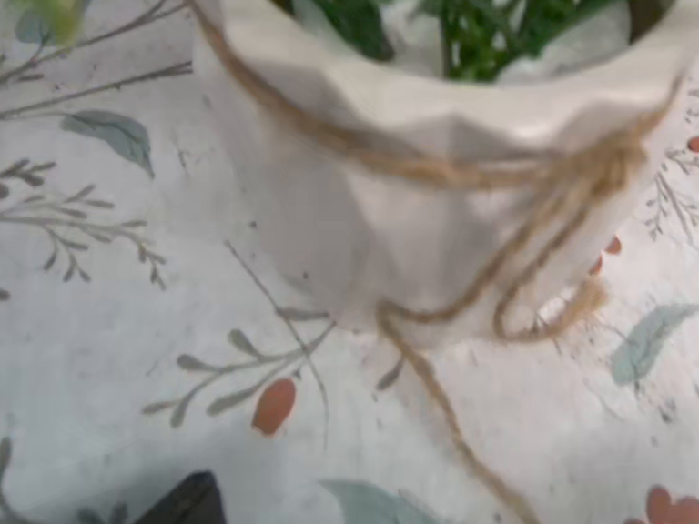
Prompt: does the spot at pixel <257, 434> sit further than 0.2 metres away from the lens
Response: No

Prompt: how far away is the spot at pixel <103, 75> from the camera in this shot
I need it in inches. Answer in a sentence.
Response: The spot at pixel <103, 75> has a depth from the camera of 6.9 inches.

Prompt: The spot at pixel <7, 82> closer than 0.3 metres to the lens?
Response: Yes

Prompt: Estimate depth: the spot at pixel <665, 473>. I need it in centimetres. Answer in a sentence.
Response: Measured from the camera, the spot at pixel <665, 473> is 12.8 centimetres away.

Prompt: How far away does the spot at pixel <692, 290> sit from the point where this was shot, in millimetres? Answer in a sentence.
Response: The estimated depth of the spot at pixel <692, 290> from the camera is 140 millimetres.

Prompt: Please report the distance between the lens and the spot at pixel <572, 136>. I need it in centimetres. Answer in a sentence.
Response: The spot at pixel <572, 136> has a depth from the camera of 7.4 centimetres.

